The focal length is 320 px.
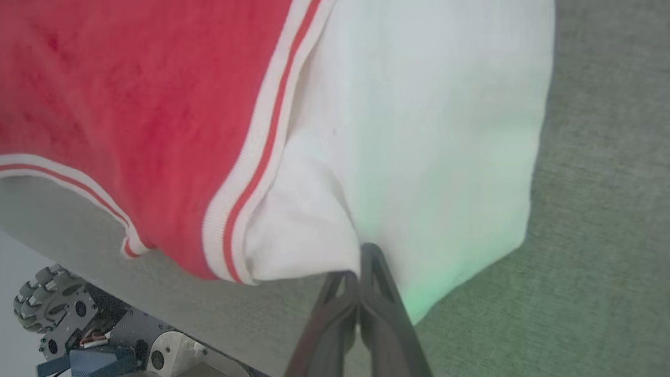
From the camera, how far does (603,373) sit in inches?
4.28

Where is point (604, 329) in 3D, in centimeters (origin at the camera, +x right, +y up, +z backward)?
(9.7, -5.1, -10.7)

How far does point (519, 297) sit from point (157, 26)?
0.185m

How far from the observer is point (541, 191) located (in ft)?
0.364

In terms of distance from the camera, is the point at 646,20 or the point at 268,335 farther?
the point at 268,335

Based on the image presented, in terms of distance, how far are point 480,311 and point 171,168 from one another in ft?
0.450

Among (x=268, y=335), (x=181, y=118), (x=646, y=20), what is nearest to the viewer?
(x=646, y=20)

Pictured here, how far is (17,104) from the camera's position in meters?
0.184

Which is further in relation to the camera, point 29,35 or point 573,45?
point 29,35

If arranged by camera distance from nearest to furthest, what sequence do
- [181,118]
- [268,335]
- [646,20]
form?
[646,20] < [181,118] < [268,335]

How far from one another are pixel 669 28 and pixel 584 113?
3.5cm

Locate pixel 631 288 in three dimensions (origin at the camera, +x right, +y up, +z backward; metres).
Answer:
(0.103, -0.035, -0.103)

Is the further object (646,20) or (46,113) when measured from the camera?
(46,113)

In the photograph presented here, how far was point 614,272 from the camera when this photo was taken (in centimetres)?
10.5

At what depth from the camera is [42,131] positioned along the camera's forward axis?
18.2cm

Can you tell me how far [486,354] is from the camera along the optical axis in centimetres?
12.3

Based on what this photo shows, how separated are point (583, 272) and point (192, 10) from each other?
180 millimetres

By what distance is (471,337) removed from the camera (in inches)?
4.91

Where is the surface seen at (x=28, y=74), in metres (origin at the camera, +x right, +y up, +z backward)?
(-0.167, 0.062, -0.176)

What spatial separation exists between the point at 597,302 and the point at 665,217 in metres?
0.036

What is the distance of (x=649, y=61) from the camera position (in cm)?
9.6

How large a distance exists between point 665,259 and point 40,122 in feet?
0.968

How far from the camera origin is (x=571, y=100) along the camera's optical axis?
10.6cm
